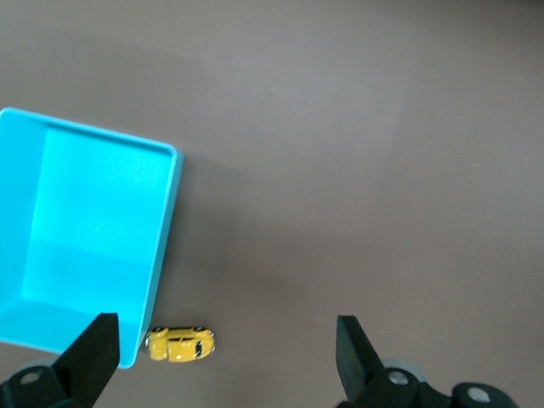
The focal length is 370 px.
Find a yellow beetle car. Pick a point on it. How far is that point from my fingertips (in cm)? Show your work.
Where the fingertips would meet: at (229, 323), depth ~ 16.4 cm
Yellow beetle car: at (174, 345), depth ~ 58.9 cm
Ahead = object depth - fingertip depth = 58.9 - 16.4 = 42.5 cm
Right of the fingertips ~ -11.4 cm
Down from the fingertips ~ 19.8 cm
Straight-line distance = sqrt(ahead**2 + right**2 + down**2) = sqrt(42.5**2 + (-11.4)**2 + 19.8**2) = 48.3 cm
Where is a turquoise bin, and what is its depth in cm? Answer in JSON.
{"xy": [81, 195], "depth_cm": 59.7}
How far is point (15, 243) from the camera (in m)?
0.573
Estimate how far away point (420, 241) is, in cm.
59.8
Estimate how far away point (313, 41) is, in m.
0.568
